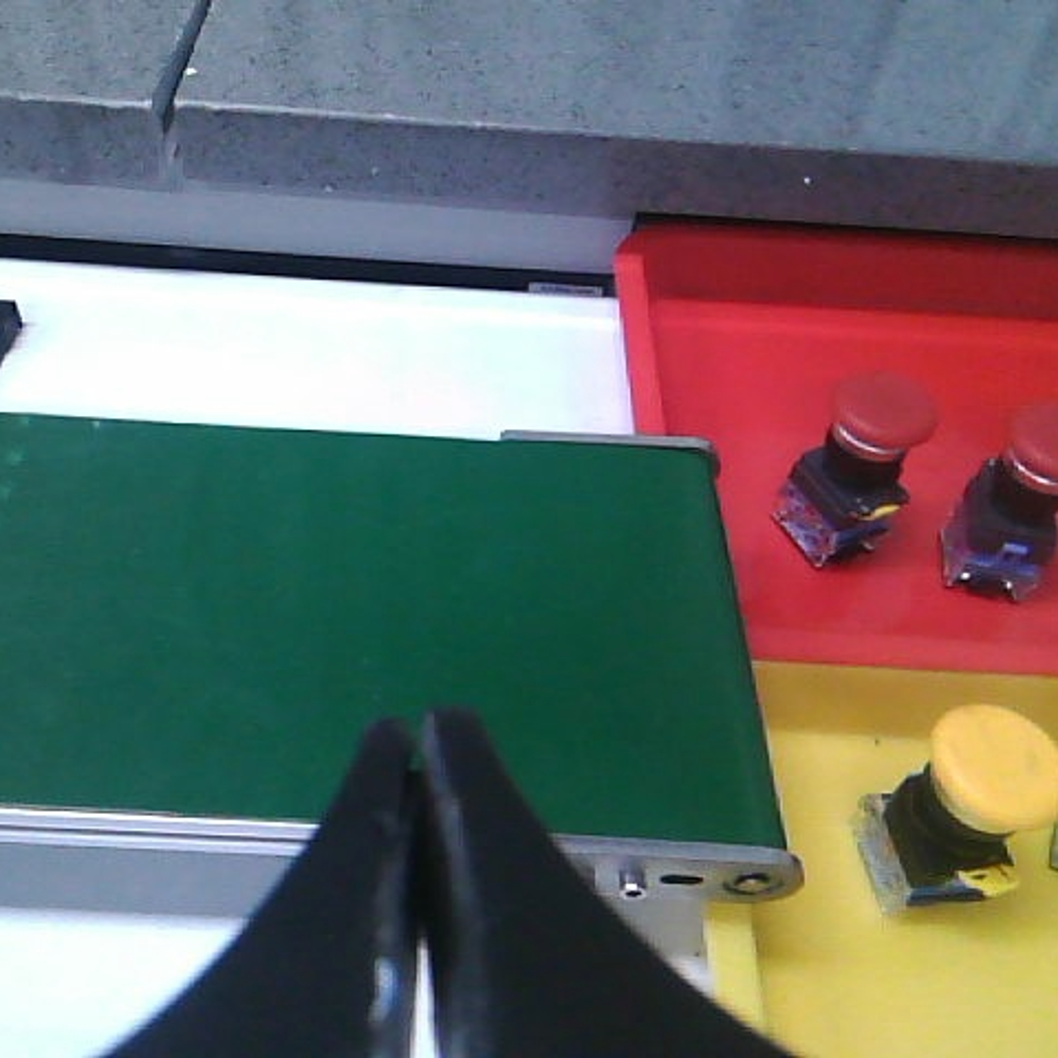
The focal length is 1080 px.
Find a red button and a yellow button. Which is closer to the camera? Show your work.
Red button: at (884, 413), depth ≈ 39.8 cm
Yellow button: at (1001, 781), depth ≈ 30.1 cm
Compare the depths: 30.1 < 39.8
Closer to the camera: yellow button
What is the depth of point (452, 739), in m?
0.106
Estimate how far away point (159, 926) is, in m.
0.347
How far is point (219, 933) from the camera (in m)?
0.346
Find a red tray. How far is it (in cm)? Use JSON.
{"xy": [748, 318], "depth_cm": 54.9}
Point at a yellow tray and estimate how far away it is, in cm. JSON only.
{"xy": [1012, 975], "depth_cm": 34.2}
